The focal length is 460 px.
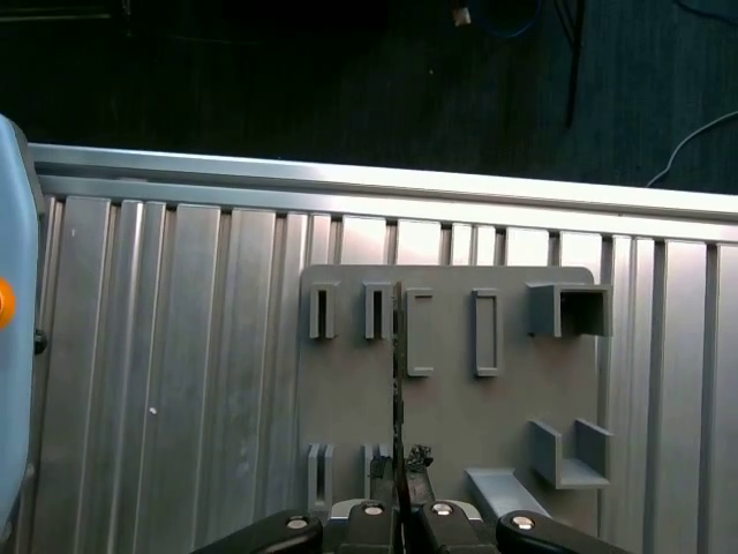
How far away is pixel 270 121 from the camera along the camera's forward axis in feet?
3.72

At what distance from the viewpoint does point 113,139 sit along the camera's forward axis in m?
1.14

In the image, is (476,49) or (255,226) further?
(476,49)

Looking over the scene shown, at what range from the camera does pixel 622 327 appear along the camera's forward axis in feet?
1.08

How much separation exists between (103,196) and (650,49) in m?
1.40

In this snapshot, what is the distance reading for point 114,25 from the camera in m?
1.14

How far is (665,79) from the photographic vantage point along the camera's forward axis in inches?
46.78

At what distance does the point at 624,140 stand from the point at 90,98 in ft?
4.46

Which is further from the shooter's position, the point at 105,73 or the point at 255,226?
the point at 105,73

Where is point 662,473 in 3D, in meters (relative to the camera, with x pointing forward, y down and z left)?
(0.325, 0.137, -0.212)

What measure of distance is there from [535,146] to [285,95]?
0.64m

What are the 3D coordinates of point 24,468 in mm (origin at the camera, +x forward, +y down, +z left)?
(284, 116, 216)

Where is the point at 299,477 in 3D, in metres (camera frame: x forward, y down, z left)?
(0.315, 0.134, 0.047)

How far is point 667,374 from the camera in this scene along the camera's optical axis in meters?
0.33

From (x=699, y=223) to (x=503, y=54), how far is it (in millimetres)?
998

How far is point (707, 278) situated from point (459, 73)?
978 mm

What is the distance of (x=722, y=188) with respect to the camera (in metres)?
1.17

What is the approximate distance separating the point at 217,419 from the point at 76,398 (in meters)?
0.10

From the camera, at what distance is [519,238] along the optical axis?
1.078 ft

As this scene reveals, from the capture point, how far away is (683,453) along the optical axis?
32.6cm

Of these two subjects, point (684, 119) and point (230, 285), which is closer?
point (230, 285)
